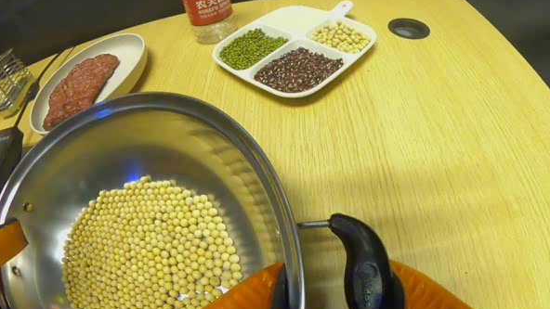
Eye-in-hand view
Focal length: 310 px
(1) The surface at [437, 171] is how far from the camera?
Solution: 20.7 cm
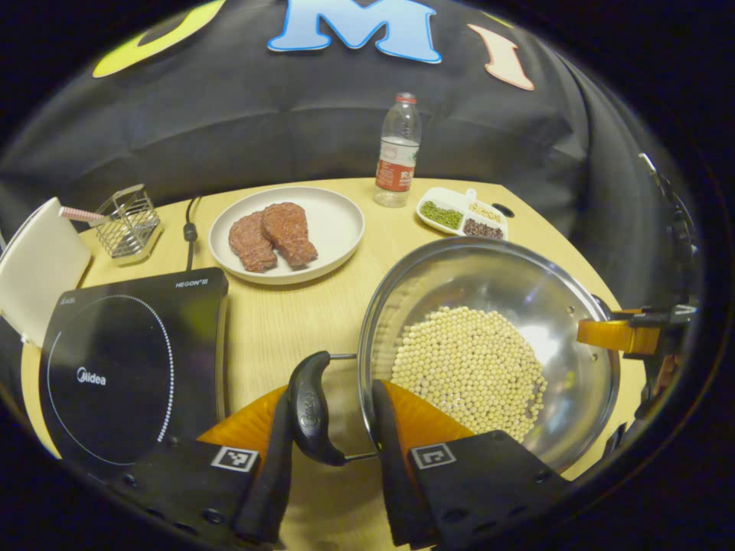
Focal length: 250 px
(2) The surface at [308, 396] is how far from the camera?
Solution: 11.0 cm
